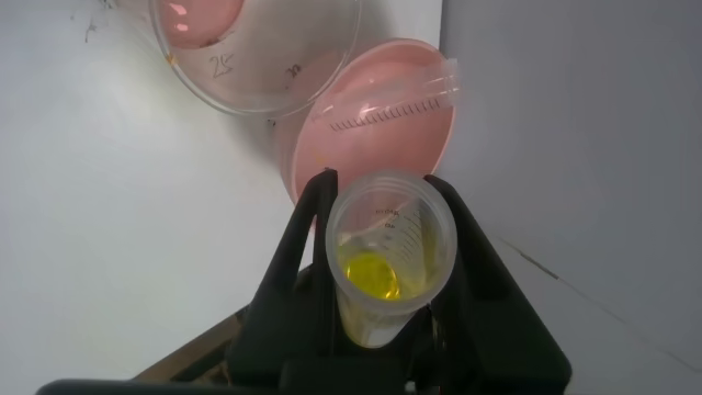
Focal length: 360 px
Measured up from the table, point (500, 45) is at 6.2 cm.
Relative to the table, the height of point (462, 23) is 2.0 cm.
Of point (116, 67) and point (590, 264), point (116, 67) is lower.
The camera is 23.1 cm above the table.
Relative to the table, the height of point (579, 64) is 12.7 cm.
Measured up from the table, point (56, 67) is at 0.0 cm.
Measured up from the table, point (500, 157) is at 8.5 cm.
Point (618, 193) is 18.8 cm above the table.
